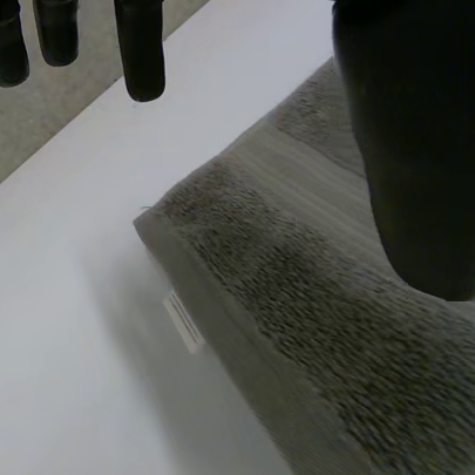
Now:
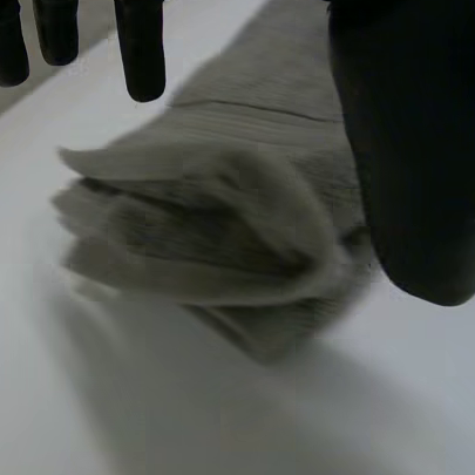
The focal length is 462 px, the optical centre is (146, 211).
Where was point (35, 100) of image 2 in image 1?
out of view
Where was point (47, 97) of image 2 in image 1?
out of view
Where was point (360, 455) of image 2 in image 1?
out of view
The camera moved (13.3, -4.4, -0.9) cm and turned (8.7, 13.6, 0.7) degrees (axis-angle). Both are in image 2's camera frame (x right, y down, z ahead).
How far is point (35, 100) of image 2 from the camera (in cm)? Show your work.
Match in image 1: out of view, so can't triangulate
Estimated depth ≈ 61.9 cm
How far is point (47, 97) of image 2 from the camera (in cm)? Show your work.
Match in image 1: out of view, so can't triangulate
Estimated depth ≈ 60.4 cm
